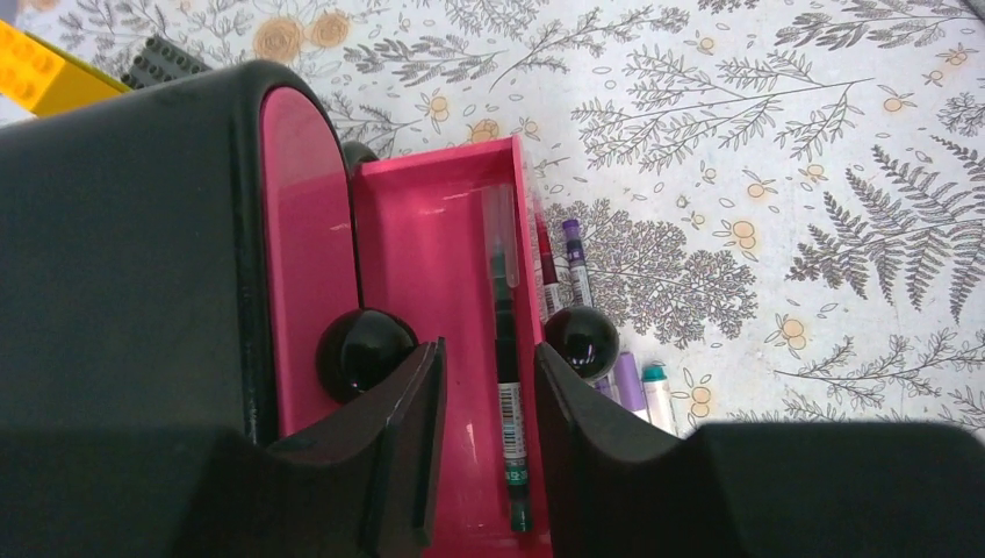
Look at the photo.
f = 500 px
The arm's lateral step to align the jaws with the yellow brick at (x=45, y=84) is 223 millimetres left.
The arm's lateral step to align the jaws with the pink tray at (x=415, y=192) is 34 millimetres left.
In the gripper's forward direction, the gap from the tips to the yellow brick at (x=45, y=84) measures 154 millimetres.
